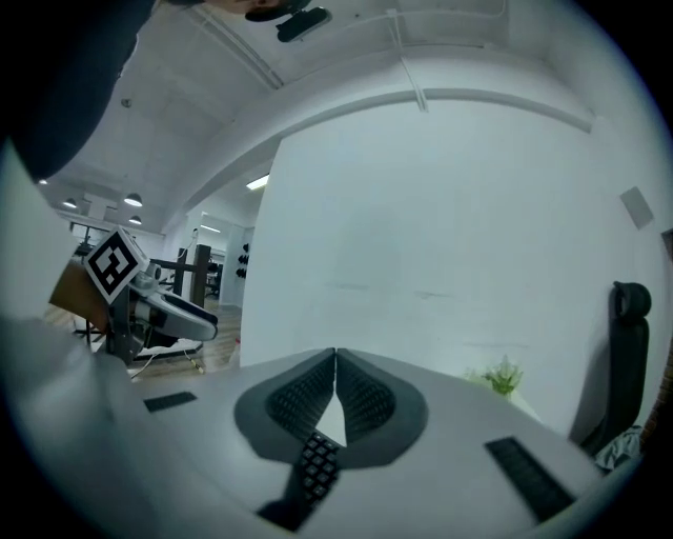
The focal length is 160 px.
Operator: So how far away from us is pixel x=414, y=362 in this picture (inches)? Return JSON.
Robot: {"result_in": 18.4}
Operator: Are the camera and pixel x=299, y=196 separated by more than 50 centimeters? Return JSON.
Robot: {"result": true}
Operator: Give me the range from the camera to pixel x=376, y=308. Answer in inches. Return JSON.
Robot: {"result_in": 21.9}
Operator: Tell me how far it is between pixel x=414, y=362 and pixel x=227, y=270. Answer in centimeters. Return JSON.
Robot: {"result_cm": 443.8}
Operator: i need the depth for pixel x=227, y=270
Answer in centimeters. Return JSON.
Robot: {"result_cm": 359.7}
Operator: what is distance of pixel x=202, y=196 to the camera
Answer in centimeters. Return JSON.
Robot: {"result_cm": 182.8}
